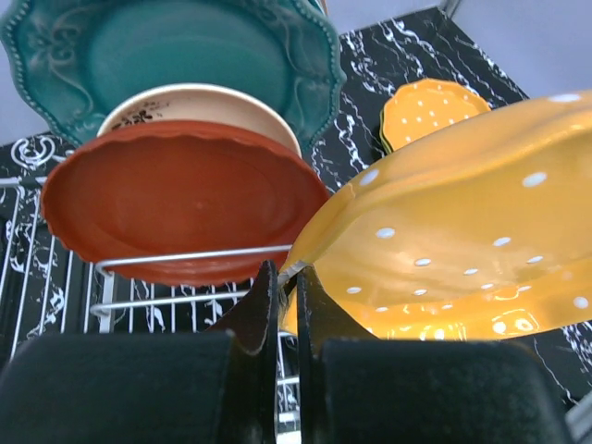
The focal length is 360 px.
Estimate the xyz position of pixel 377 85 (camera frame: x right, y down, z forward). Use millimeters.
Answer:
(147, -255, 654)

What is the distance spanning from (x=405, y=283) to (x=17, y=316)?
472 millimetres

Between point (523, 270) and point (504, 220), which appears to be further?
point (523, 270)

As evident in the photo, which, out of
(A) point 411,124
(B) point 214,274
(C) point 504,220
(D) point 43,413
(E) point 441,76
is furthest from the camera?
(E) point 441,76

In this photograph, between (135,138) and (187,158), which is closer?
(135,138)

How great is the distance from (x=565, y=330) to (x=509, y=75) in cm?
49.5

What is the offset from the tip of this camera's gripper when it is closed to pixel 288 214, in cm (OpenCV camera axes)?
(-0.5, -2.7, 11.2)

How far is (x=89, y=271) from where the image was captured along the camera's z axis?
1.526 ft

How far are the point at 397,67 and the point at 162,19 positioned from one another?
573mm

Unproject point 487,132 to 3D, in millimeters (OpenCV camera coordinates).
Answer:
(52, -25, 98)

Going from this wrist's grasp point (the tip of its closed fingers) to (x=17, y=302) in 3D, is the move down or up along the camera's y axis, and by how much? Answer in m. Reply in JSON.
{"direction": "down", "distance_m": 0.077}

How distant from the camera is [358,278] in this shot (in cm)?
18.3

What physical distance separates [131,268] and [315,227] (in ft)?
0.67

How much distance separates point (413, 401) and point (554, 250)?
7.42 inches

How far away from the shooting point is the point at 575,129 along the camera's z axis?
0.283 ft

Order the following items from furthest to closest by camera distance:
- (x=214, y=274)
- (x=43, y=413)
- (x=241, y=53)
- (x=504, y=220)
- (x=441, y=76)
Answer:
(x=441, y=76)
(x=214, y=274)
(x=241, y=53)
(x=504, y=220)
(x=43, y=413)

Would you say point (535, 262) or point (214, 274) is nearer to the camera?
point (535, 262)

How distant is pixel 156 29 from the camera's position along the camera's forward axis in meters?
0.21

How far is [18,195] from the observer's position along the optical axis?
49.3 centimetres

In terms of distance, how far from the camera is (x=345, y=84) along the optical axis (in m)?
0.65

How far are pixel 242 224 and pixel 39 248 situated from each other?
0.36 metres

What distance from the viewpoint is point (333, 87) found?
9.63 inches

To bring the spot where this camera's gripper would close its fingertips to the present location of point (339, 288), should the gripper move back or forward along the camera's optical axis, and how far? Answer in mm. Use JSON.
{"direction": "forward", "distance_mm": 38}

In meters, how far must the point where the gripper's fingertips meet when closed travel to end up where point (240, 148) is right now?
0.08

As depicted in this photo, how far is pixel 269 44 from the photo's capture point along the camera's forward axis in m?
0.22

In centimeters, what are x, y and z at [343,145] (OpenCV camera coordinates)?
(7.6, -13.1, 59.2)

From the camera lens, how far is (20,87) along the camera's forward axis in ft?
0.72
